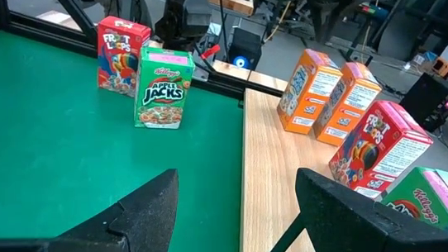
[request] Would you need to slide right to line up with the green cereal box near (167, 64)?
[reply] no
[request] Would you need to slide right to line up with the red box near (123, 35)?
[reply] no
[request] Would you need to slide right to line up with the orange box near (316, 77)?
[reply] yes
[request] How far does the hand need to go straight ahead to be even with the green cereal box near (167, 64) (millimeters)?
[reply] 289mm
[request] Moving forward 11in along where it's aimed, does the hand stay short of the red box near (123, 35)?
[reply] yes
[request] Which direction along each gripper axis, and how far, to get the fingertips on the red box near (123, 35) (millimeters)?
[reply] left 160mm; up 58mm; forward 361mm
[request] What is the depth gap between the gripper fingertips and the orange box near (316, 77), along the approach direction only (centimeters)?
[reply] 30cm
